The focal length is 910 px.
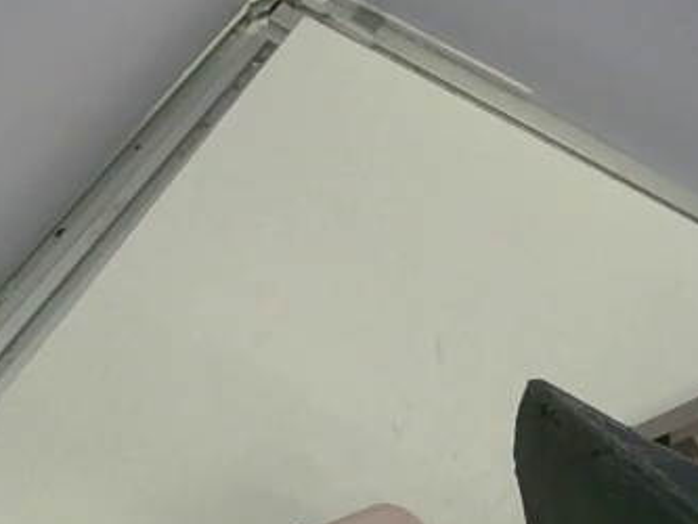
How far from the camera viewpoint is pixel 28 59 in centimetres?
42.8

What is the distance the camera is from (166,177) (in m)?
0.57

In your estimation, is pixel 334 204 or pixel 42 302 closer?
pixel 42 302

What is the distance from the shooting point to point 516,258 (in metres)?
0.59

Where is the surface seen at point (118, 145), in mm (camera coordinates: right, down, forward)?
(-156, -78, 603)

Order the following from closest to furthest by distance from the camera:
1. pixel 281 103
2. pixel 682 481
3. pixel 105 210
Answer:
pixel 682 481 < pixel 105 210 < pixel 281 103

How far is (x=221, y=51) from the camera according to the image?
66.5 cm

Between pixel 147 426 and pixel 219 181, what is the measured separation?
0.558ft

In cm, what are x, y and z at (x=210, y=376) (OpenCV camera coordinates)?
(-7.8, 6.4, 50.1)

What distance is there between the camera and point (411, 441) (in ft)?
1.67

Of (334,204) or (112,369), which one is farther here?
(334,204)

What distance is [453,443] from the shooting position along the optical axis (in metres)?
0.51

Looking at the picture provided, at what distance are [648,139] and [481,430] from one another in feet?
0.88

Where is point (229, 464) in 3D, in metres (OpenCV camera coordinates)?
(-0.064, 0.108, 0.476)

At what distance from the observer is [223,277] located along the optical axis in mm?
535

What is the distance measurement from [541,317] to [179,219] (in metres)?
0.23

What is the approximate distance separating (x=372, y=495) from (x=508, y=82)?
0.34 m

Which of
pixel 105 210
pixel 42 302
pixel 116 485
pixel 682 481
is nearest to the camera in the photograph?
pixel 682 481

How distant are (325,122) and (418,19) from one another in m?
0.13

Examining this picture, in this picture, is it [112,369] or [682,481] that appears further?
[112,369]

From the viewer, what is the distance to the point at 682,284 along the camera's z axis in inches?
24.13

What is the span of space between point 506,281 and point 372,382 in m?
0.12

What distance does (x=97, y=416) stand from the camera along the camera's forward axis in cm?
47.3
